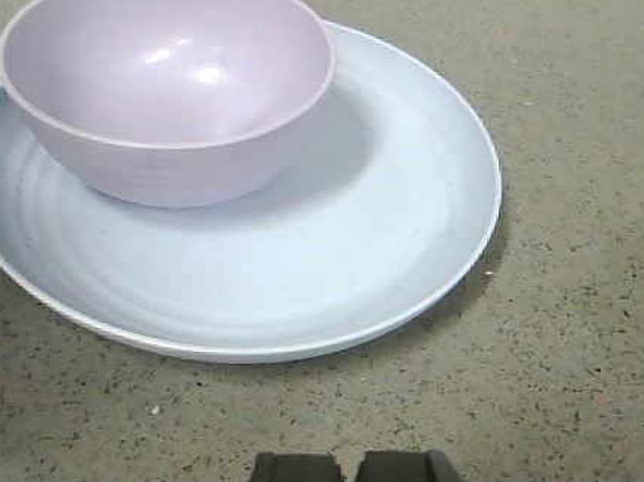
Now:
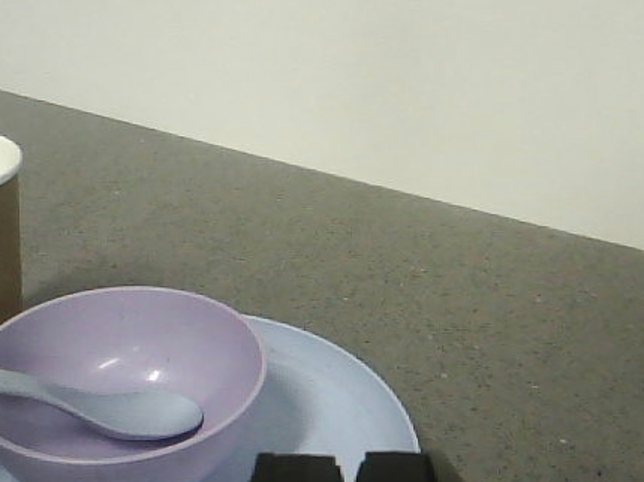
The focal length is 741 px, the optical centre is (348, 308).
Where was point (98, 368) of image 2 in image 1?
[144, 64]
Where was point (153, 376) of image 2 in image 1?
[205, 76]
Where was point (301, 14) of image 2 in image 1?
out of view
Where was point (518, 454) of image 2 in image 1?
[604, 189]
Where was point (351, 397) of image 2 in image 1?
[424, 115]
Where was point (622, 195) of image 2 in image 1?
out of view
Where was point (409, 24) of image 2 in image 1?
out of view
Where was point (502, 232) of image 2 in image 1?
out of view
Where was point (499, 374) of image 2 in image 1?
[590, 105]
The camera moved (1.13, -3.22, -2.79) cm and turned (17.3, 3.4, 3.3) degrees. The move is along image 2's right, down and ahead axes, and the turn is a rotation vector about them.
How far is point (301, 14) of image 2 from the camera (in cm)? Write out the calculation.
In image 1: out of view, so can't triangulate
Depth by eye ≈ 67.0 cm
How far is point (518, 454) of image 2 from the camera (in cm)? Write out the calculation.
In image 1: (604, 189)
Lens distortion: small
Corrected for the turn = (604, 189) rotated by (-17.3, -3.4, -3.3) degrees = (554, 401)
Parallax in y = 401 - 454 = -53 px
Pixels from centre = 401 - 308 = 93 px
Depth = (focal length · move down - pixels from centre · move ahead) / parallax = (741 · (-3.22) - 93 · (-2.79)) / (-53) = (-2386.02 - (-259.47)) / (-53) = -2126.55 / (-53) = 40.1 cm
